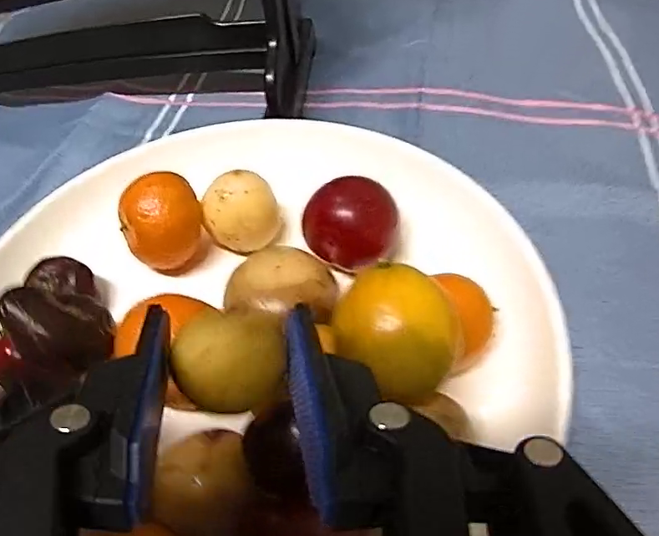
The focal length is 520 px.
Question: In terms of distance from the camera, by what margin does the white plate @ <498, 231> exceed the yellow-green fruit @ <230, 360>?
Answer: 0.093 m farther.

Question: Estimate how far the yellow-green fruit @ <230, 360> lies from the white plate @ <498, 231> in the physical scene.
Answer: approx 0.135 m

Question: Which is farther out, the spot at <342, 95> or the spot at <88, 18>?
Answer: Looks like the spot at <88, 18>.

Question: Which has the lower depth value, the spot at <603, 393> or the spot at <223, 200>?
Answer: I'd say the spot at <603, 393>.

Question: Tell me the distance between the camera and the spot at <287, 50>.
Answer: Estimated at 0.280 m.

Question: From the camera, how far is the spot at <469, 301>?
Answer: Close to 0.174 m.

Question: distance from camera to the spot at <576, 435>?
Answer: 0.171 m or so.

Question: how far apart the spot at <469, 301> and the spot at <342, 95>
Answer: It's about 0.180 m.

